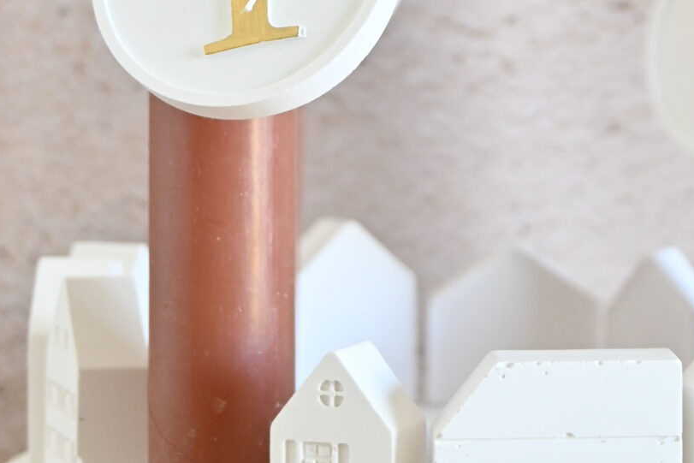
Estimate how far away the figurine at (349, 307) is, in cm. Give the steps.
Edge pixels: (319, 219), (415, 397)
True size ≈ 4.2 cm
Size in the image = √((415 − 319)² + (397 − 219)²) = 202 px
Focal length ≈ 2860 px
Depth = focal length × true size ÷ size in the image = 2860 × 4.2 ÷ 202 = 59.5 cm
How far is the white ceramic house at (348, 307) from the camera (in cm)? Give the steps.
Edge pixels: (318, 220), (416, 396)
True size ≈ 4.2 cm
Size in the image = √((416 − 318)² + (396 − 220)²) = 201 px
Depth = focal length × true size ÷ size in the image = 2860 × 4.2 ÷ 201 = 59.8 cm
